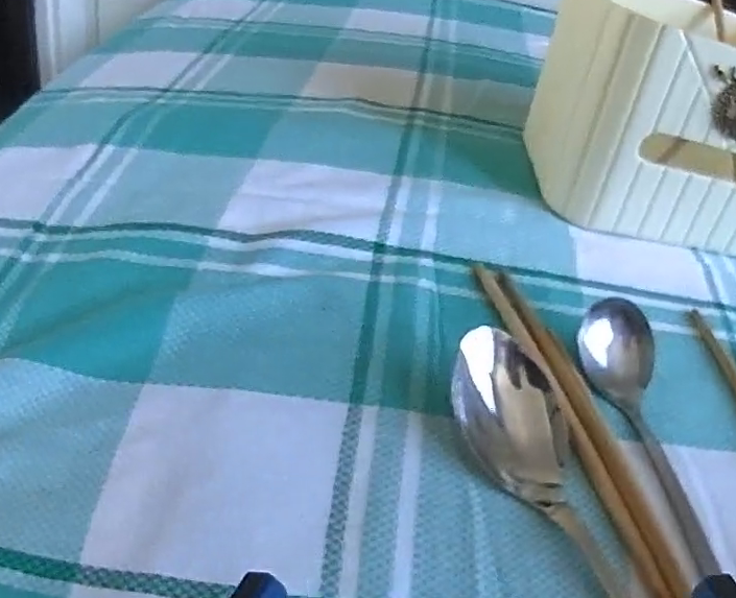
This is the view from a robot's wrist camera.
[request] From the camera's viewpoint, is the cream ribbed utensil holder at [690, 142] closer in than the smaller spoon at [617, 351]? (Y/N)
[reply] N
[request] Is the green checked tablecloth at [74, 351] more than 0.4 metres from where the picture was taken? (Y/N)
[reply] N
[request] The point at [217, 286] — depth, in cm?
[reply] 27.4 centimetres
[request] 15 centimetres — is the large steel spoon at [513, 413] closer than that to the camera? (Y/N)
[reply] N
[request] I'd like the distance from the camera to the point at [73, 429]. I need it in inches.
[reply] 8.3 inches
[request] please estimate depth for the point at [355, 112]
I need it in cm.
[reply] 41.6 centimetres
